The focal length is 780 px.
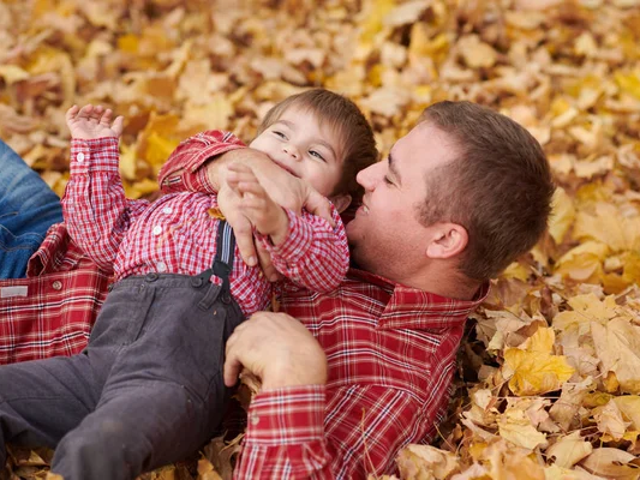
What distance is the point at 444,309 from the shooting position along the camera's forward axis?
89.5 inches

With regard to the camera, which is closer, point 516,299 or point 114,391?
point 114,391

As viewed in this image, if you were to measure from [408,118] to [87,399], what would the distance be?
8.28 ft

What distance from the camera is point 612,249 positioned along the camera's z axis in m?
3.19

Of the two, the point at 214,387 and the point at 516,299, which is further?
the point at 516,299

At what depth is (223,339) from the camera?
2.02 meters

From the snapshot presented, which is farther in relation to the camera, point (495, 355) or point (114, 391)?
point (495, 355)

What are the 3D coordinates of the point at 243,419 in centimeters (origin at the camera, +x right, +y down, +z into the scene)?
(-22, 51, 223)

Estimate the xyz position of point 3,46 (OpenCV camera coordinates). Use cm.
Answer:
(-179, -110, 444)

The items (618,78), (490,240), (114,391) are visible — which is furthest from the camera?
(618,78)

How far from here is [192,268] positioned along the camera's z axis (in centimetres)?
211

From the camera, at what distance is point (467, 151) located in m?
2.27

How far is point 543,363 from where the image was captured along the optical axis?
226 centimetres

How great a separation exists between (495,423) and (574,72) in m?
3.10

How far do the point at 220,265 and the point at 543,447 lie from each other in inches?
39.2

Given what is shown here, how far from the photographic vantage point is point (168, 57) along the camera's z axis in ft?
15.1

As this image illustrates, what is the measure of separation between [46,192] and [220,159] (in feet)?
2.58

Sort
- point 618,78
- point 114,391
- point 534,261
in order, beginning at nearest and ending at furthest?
point 114,391, point 534,261, point 618,78

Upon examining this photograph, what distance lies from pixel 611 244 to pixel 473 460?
4.92 feet

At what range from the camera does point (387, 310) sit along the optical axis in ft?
7.27

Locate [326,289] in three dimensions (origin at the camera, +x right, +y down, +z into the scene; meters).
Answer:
(0.02, 0.14, 2.22)

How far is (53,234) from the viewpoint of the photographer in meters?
2.49

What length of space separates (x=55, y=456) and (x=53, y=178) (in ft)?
6.54
